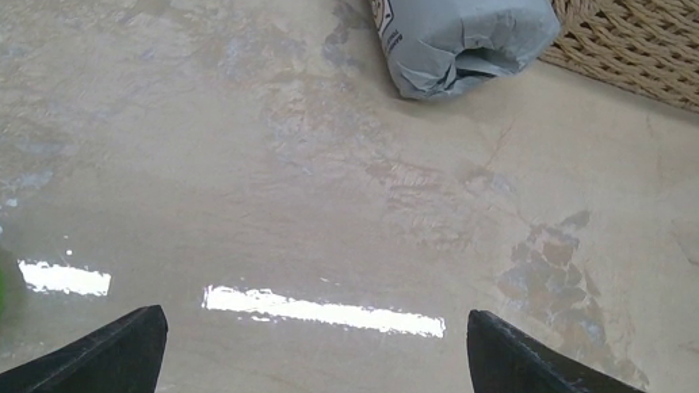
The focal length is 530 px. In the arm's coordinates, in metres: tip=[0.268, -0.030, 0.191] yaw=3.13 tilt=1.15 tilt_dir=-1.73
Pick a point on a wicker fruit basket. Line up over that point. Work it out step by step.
Wicker fruit basket: at (669, 31)
Going straight down, the gripper lands at: (227, 355)
Error right in the image ~ 0.312 m
Error up in the image ~ 0.249 m
Image right, in the arm's axes = (cos(yaw), sin(yaw)) = (cos(3.13), sin(3.13)) = (-1.000, 0.012)
Image up, in the arm's axes = (-sin(yaw), cos(yaw)) = (-0.012, -1.000)
Move = error right * image right + error up * image up = 0.312 * (-1.000, 0.012) + 0.249 * (-0.012, -1.000) = (-0.315, -0.245) m
Target = tip + move = (0.268, -0.030) + (-0.315, -0.245) = (-0.047, -0.275) m
Length of the move = sqrt((-0.315)**2 + (-0.245)**2) = 0.399 m
Lined up to begin with (within 0.02 m)? 0.399 >= 0.02, so no
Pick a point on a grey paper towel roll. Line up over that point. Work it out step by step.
Grey paper towel roll: at (462, 12)
Going straight down, the gripper lands at: (227, 355)
Error right in the image ~ 0.113 m
Error up in the image ~ 0.198 m
Image right, in the arm's axes = (cos(yaw), sin(yaw)) = (cos(3.13), sin(3.13)) = (-1.000, 0.012)
Image up, in the arm's axes = (-sin(yaw), cos(yaw)) = (-0.012, -1.000)
Move = error right * image right + error up * image up = 0.113 * (-1.000, 0.012) + 0.198 * (-0.012, -1.000) = (-0.115, -0.197) m
Target = tip + move = (0.268, -0.030) + (-0.115, -0.197) = (0.153, -0.227) m
Length of the move = sqrt((-0.115)**2 + (-0.197)**2) = 0.228 m
Lined up to begin with (within 0.02 m)? 0.228 >= 0.02, so no
